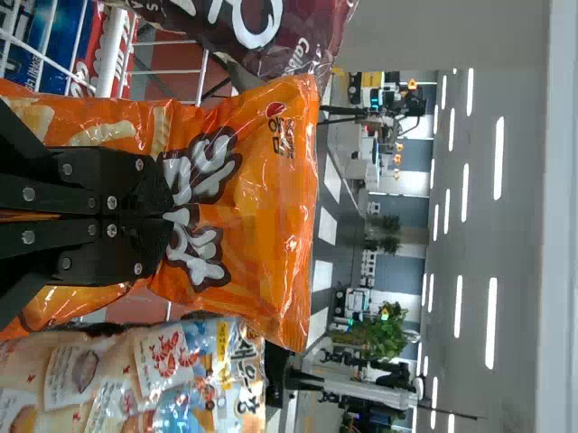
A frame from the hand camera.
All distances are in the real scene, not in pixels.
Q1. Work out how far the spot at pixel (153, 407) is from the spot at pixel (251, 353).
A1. 67 millimetres

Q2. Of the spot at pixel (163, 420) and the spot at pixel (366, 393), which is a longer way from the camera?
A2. the spot at pixel (366, 393)

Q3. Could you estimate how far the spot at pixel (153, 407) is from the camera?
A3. 203 millimetres

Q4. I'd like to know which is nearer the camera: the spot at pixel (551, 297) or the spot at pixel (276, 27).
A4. the spot at pixel (551, 297)

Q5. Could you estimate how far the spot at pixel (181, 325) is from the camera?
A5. 228 millimetres

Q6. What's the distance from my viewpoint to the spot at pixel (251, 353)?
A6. 242 millimetres

